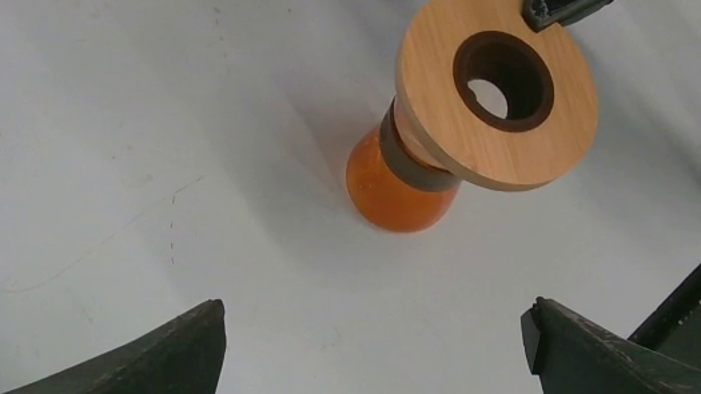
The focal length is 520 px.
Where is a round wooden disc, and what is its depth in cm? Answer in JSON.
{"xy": [508, 158], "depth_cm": 28.1}
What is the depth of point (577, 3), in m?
0.309
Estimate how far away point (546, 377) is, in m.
0.137
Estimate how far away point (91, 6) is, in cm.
40.4
